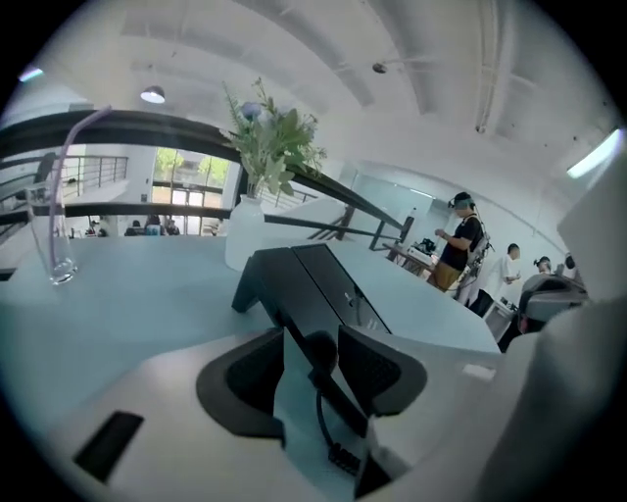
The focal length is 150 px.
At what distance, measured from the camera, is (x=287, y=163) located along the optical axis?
24.4 centimetres

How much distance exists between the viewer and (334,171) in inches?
155.77

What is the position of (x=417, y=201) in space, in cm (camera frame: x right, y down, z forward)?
(318.1, -152.9, 383.8)

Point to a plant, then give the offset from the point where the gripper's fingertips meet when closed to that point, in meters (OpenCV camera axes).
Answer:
(270, 143), offset (-0.076, -0.228, 0.093)

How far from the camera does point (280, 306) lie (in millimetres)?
105

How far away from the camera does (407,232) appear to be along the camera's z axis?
2516mm

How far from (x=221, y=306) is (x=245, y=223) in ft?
0.42

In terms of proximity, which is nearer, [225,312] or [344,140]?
[225,312]

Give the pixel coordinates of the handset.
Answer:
(293, 293)

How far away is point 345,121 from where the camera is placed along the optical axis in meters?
3.17

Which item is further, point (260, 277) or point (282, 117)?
point (282, 117)

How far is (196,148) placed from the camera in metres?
0.27

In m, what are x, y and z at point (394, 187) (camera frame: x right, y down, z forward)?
(2.628, -2.077, 4.241)

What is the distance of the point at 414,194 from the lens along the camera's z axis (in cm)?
386.9

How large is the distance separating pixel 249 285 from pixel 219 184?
26.711 feet

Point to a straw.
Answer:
(66, 146)

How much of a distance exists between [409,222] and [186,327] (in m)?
3.14

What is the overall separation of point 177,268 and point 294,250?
0.21 metres

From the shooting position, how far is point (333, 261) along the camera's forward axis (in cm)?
18.3

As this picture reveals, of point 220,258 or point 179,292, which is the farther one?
point 220,258
